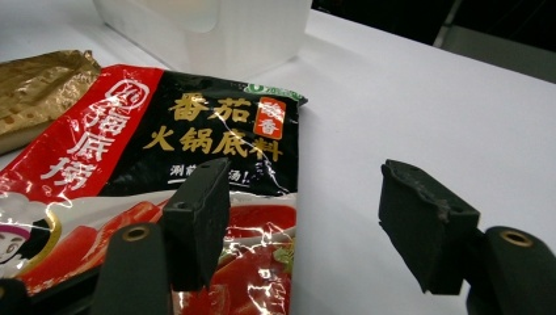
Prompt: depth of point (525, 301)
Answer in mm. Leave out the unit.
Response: 46

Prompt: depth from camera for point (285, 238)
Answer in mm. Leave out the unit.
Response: 125

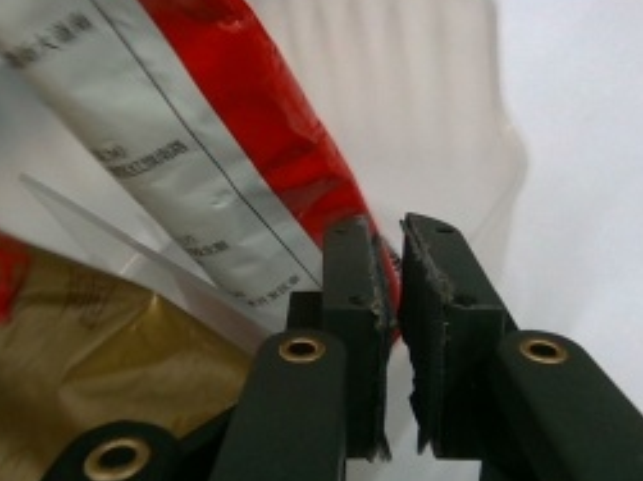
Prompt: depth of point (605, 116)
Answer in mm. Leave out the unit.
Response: 229

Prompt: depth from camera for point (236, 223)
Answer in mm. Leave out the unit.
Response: 105

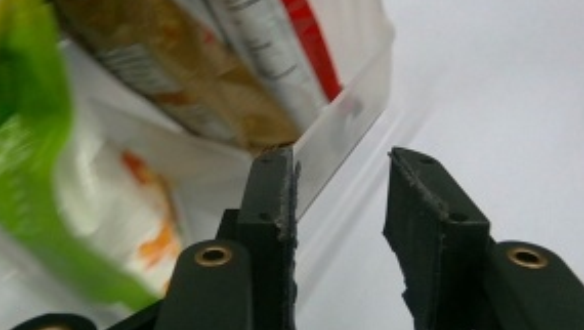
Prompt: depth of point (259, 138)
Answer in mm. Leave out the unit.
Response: 211

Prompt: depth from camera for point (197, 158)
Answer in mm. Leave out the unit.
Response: 224

